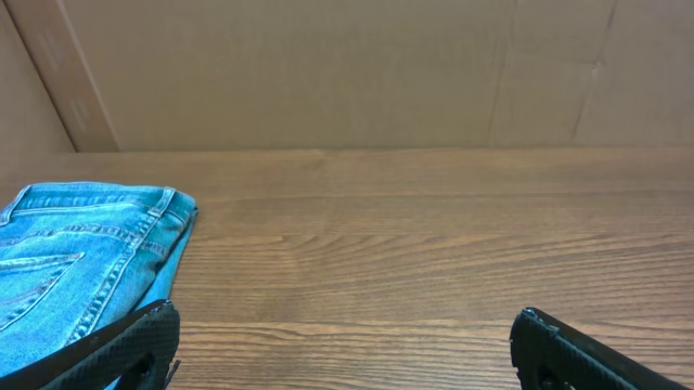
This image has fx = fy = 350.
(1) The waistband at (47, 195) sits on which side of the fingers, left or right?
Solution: Left
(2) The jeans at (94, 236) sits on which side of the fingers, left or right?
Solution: Left
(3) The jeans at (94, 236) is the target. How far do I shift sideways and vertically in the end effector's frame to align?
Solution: Left 23.5 cm, then down 10.5 cm
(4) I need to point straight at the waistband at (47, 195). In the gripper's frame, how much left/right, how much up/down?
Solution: Left 32.7 cm, then down 9.4 cm
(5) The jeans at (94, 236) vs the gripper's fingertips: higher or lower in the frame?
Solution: Higher
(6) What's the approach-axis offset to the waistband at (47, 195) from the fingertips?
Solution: 26.9 cm
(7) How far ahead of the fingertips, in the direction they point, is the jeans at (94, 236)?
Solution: 20.3 cm
